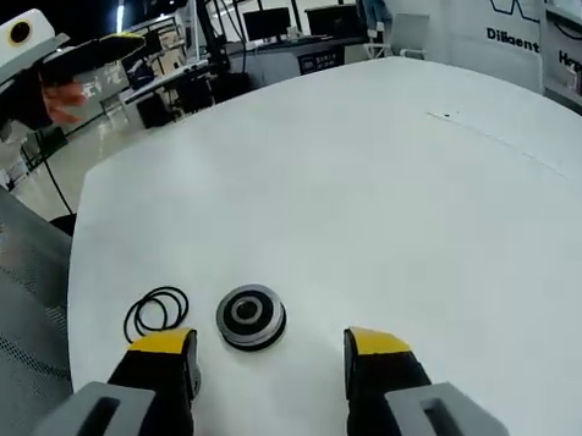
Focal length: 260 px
If I'm looking through this camera, how far away is point column 92, row 219?
a: 0.29 m b: 0.60 m
a
If I'm looking through this camera, how far away is point column 58, row 117?
a: 0.26 m b: 0.19 m
b
If I'm looking through this camera, how far away is point column 297, row 334?
a: 0.15 m b: 0.09 m c: 0.03 m d: 0.05 m
a
If I'm looking through this camera, how far away is point column 148, row 26?
a: 3.83 m b: 8.27 m c: 38.61 m d: 17.87 m
a
If I'm looking through this camera, how far away is point column 209, row 265?
a: 0.20 m b: 0.41 m
a
If I'm looking through this camera, how far away is point column 58, row 104?
a: 0.25 m b: 0.17 m c: 0.37 m d: 0.12 m
b
